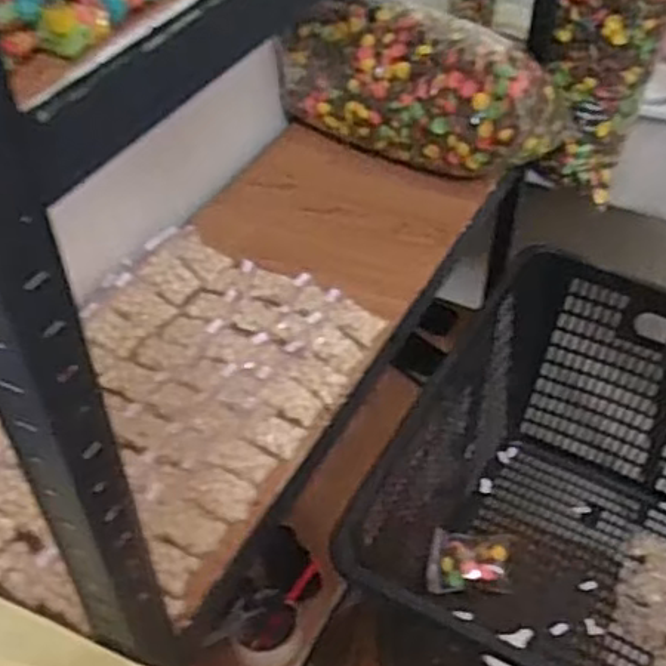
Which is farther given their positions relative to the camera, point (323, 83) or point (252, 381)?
point (323, 83)

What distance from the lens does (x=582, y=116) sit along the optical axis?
1.123m

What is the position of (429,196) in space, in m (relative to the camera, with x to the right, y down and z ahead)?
(0.119, -0.166, 1.058)

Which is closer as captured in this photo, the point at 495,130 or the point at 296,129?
the point at 495,130

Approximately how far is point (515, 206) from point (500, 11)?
1.298 feet

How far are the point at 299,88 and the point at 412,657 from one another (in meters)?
0.715

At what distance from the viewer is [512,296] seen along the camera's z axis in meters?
1.138

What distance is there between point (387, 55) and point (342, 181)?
0.514ft

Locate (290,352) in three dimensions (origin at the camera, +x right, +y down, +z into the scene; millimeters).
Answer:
(-41, 20, 841)

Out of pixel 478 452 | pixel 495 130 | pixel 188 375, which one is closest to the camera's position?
pixel 188 375

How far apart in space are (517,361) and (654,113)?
1.515ft

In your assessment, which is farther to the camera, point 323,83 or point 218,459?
point 323,83

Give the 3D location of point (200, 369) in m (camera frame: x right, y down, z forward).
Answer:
(-0.129, 0.036, 0.840)

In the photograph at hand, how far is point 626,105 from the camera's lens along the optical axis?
1131 mm

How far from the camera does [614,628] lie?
40.13 inches

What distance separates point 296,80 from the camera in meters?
1.094

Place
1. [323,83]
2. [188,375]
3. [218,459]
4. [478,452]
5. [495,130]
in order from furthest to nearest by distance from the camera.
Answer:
[478,452] → [323,83] → [495,130] → [188,375] → [218,459]

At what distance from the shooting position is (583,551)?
108.6 centimetres

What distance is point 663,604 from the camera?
3.357 feet

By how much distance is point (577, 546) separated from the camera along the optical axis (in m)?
1.090

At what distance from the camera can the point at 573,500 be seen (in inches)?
45.53

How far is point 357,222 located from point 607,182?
1.301ft

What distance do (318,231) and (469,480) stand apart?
40.9cm
